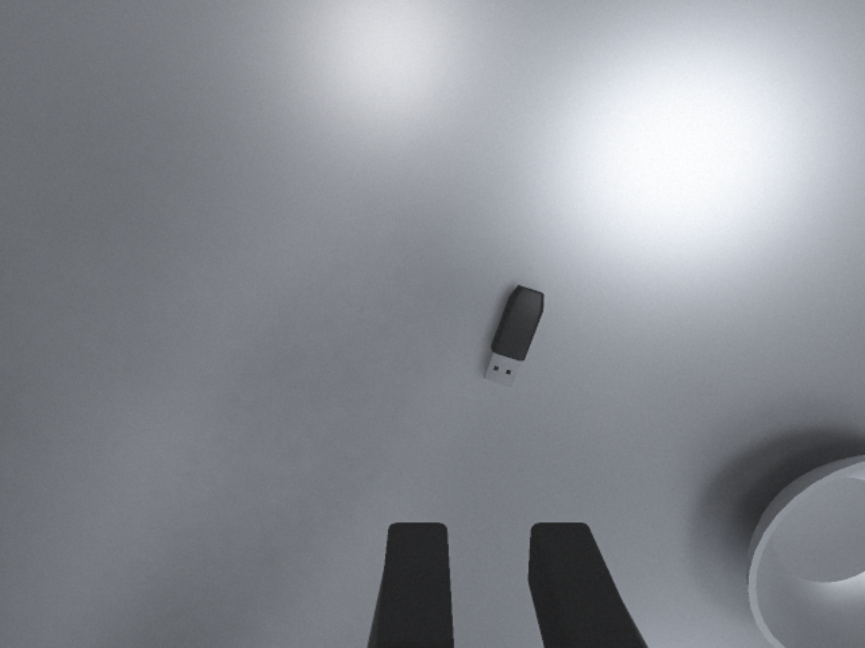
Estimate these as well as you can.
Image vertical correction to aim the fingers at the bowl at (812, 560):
down
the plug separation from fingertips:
137 mm
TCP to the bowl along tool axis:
137 mm
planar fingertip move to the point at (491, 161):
right 14 mm and up 66 mm
